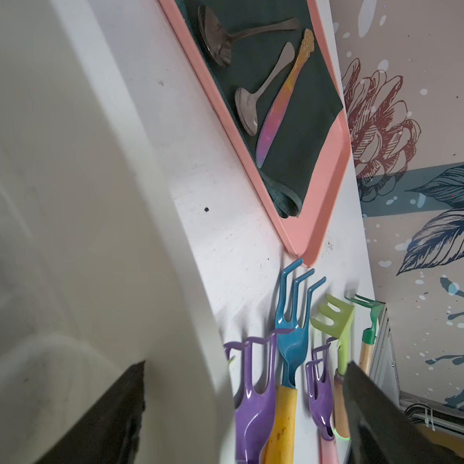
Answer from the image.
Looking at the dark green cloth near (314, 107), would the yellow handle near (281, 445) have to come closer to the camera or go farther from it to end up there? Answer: farther
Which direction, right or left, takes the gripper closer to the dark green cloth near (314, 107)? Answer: right
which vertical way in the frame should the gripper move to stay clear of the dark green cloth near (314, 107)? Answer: down
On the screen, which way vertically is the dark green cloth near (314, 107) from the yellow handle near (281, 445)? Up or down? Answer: up
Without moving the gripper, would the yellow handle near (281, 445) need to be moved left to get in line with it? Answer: yes
